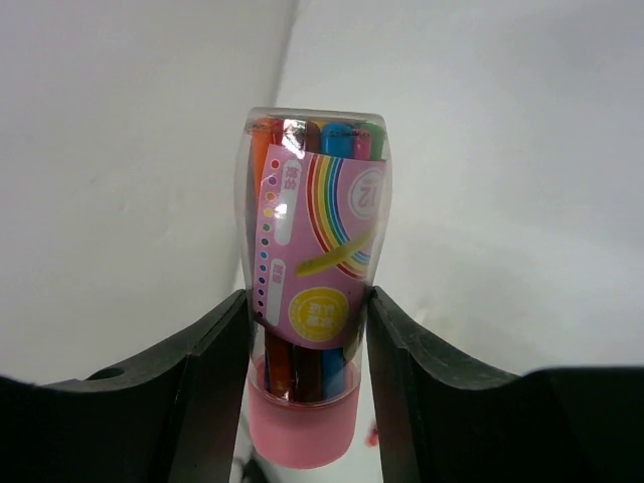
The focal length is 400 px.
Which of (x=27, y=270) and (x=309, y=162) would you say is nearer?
(x=309, y=162)

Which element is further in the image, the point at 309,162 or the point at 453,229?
the point at 453,229

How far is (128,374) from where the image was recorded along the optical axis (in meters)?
0.071

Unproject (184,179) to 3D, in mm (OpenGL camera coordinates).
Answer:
(-202, 94, -576)

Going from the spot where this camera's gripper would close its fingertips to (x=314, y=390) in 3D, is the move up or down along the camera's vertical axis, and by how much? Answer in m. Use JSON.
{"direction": "down", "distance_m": 0.031}

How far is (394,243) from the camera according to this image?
0.359m

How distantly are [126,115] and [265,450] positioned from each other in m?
0.497

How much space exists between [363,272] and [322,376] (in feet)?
0.128

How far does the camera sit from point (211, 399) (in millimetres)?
91

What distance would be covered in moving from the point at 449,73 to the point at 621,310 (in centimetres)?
21.9

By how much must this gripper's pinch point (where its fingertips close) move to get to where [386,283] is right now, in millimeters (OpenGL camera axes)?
(62, -16, -214)

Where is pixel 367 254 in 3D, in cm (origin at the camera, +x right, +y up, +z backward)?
(1.4, -0.3, -12.7)

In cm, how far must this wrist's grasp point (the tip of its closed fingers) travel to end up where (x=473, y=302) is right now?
18.3

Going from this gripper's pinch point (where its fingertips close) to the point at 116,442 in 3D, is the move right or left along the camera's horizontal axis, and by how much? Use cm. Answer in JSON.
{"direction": "left", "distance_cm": 2.4}

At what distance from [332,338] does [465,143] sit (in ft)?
0.774

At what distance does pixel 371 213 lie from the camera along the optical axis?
0.396ft

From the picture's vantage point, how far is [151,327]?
0.612m

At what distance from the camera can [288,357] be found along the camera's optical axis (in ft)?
0.432

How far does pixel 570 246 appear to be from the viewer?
241 millimetres

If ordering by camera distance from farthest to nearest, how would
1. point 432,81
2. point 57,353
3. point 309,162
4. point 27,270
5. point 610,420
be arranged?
point 57,353
point 27,270
point 432,81
point 309,162
point 610,420

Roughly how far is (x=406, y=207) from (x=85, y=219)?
0.423 metres

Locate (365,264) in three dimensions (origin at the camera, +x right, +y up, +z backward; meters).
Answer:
(0.013, -0.006, -0.128)

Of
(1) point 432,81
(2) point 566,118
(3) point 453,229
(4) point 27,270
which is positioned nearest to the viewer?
(2) point 566,118

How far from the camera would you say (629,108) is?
22.3 centimetres

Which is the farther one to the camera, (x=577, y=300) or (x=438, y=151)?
(x=438, y=151)

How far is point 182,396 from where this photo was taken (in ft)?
0.240

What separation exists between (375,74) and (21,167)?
0.427 meters
